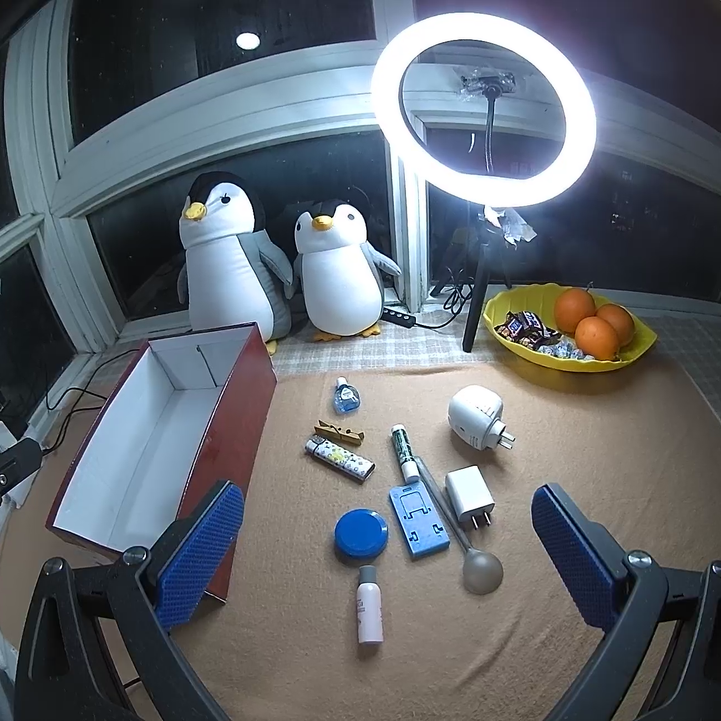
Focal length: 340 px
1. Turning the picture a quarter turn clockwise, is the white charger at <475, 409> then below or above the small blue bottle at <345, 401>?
below
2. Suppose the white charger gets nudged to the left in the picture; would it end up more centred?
yes
